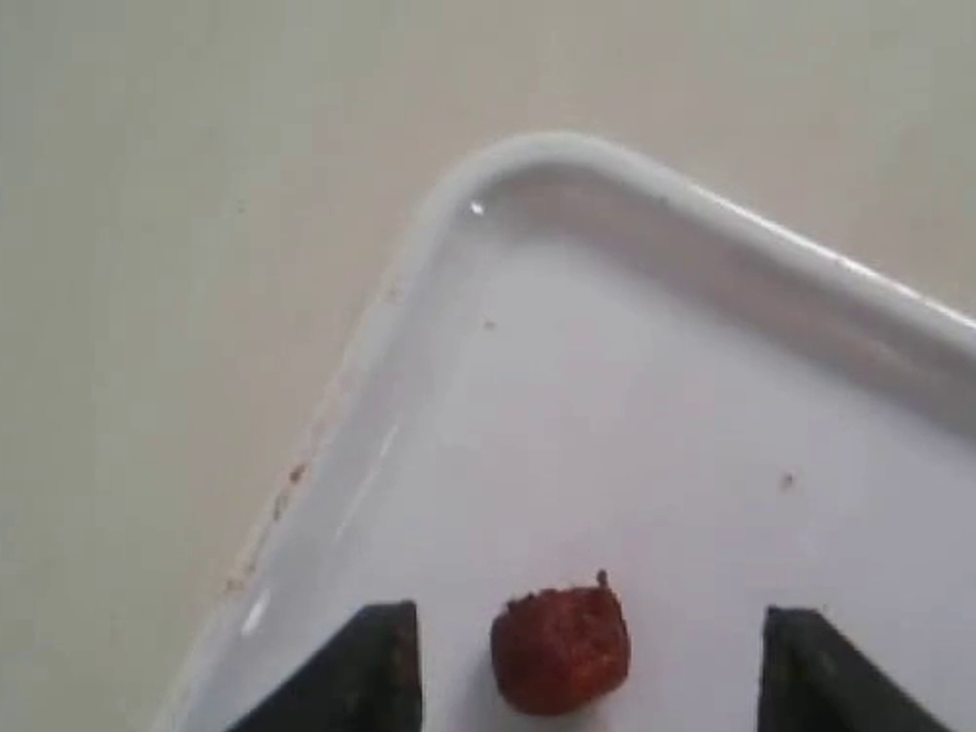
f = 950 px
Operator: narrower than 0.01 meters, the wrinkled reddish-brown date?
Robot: no
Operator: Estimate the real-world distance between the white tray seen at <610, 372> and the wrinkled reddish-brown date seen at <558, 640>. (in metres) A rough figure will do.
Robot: 0.05
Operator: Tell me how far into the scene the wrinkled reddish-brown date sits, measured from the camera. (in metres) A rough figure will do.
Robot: 0.17
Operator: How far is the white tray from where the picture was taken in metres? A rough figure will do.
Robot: 0.19
